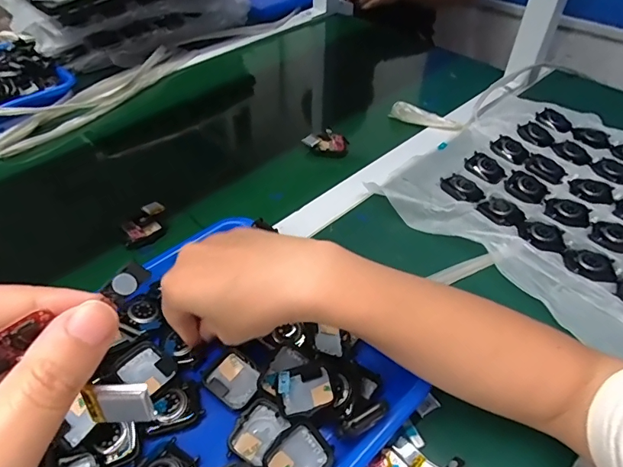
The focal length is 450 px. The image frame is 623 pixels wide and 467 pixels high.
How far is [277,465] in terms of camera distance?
11.65 inches

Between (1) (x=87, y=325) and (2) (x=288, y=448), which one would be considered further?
(2) (x=288, y=448)

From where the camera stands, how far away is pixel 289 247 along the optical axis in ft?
0.899

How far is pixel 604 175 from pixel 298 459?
0.460 m

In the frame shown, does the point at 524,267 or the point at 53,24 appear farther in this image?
the point at 53,24

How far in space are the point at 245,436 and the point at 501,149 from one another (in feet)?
1.445

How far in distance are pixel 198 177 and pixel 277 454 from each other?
7.004ft

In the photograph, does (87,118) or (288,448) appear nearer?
(288,448)

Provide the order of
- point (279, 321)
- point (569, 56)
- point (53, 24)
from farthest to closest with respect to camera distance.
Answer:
point (569, 56), point (53, 24), point (279, 321)

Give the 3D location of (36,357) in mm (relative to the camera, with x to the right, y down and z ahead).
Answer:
(-74, 33, 119)

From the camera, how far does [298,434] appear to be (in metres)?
0.308

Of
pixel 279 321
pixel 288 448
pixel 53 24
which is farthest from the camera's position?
pixel 53 24

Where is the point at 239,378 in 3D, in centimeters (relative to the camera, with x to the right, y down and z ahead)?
(-5.6, 11.1, 34.4)

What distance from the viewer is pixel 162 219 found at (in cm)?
49.6

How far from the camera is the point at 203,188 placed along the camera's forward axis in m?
2.347

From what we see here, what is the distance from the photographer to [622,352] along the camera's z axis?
0.380 metres

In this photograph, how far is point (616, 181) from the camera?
0.509 metres

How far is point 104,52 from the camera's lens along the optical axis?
73.7 centimetres

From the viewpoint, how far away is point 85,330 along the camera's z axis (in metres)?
0.128

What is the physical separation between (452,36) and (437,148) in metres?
0.882

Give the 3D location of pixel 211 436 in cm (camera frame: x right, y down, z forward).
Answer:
(-7.1, 14.5, 31.9)

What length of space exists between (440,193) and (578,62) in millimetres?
812

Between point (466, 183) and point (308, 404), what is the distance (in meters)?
0.319
